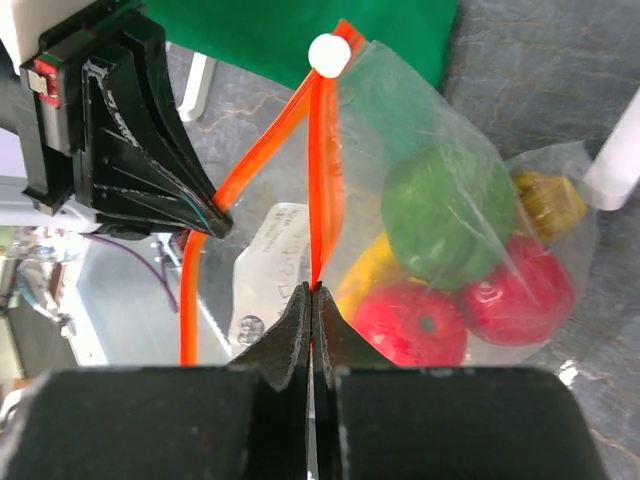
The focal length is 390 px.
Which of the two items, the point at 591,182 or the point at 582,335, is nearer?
the point at 591,182

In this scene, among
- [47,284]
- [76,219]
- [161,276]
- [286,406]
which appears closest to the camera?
[286,406]

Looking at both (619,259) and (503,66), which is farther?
(503,66)

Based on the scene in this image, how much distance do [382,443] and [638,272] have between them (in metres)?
0.333

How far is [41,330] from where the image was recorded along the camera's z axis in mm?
3567

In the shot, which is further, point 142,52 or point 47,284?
point 47,284

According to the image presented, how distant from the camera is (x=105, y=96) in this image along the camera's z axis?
163 millimetres

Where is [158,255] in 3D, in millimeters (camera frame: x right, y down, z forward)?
(-280, 26, 683)

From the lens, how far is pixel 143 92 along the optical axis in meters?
0.191

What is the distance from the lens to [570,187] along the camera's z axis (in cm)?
27.8

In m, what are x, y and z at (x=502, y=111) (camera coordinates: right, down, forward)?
(0.158, -0.111, 0.333)

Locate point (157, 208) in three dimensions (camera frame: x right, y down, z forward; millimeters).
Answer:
(-97, -20, 235)

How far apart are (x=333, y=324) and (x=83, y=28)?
16.1cm

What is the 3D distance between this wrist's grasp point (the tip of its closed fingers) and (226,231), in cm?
11.7

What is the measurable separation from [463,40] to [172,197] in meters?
0.296

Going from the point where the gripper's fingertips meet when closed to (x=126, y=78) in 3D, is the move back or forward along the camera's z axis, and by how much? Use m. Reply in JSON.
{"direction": "forward", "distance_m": 0.019}

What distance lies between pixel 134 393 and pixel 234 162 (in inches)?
21.59

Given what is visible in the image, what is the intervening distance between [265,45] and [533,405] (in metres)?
0.366

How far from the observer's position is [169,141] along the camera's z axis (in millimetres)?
212

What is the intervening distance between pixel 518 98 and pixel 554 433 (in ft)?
1.169

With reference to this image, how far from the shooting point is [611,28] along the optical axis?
286 millimetres

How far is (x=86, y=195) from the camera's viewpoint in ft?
0.712

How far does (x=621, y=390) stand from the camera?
0.283m

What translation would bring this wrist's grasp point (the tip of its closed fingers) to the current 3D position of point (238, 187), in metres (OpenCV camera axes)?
(-0.044, -0.052, 0.078)

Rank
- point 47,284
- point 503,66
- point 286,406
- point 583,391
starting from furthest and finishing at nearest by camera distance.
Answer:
point 47,284
point 503,66
point 583,391
point 286,406

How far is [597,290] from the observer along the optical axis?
29.1 centimetres

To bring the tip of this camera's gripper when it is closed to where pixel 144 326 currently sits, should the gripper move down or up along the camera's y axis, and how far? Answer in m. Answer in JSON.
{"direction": "down", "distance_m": 0.137}
